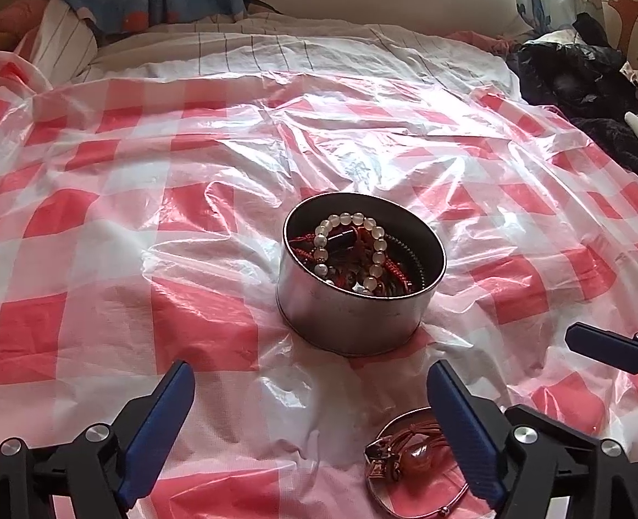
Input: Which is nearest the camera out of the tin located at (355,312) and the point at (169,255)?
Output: the tin located at (355,312)
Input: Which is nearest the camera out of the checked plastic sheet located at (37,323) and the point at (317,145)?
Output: the checked plastic sheet located at (37,323)
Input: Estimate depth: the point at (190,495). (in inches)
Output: 4.2 in
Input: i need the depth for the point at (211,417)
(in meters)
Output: 0.139 m
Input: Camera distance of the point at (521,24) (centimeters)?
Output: 93.2 cm
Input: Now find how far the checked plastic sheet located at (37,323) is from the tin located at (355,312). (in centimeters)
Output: 17.8 cm
